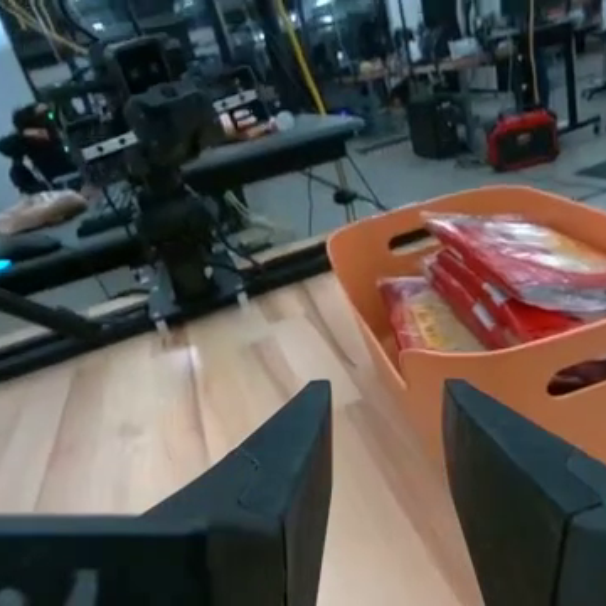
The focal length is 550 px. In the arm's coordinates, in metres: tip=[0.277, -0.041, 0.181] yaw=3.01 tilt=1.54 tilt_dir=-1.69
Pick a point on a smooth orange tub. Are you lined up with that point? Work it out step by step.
Smooth orange tub: pixel (505, 376)
Where the gripper would land if lowered straight down: below the image
Error right in the image ~ 0.051 m
Error up in the image ~ 0.136 m
Image right, in the arm's axes = (cos(yaw), sin(yaw)) = (cos(3.01), sin(3.01)) = (-0.991, 0.131)
Image up, in the arm's axes = (-sin(yaw), cos(yaw)) = (-0.131, -0.991)
Move = error right * image right + error up * image up = 0.051 * (-0.991, 0.131) + 0.136 * (-0.131, -0.991) = (-0.068, -0.128) m
New position = tip + move = (0.277, -0.041) + (-0.068, -0.128) = (0.209, -0.169) m
Distance to move = sqrt((-0.068)**2 + (-0.128)**2) = 0.145 m
Lined up (within 0.02 m)? 0.145 >= 0.02, so no
